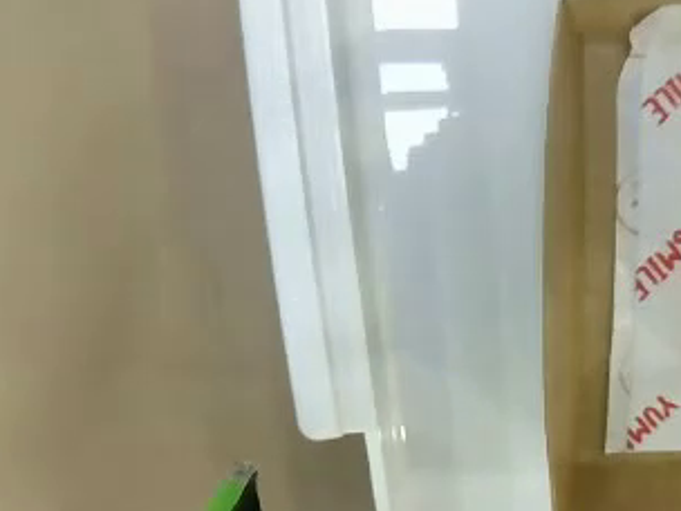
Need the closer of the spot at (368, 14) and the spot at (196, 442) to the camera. spot at (368, 14)
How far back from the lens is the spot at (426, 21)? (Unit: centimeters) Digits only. 18.4
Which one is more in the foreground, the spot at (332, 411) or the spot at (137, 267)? spot at (332, 411)
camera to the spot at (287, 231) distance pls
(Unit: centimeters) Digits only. 18.1
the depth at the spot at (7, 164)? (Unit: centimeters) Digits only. 21.9
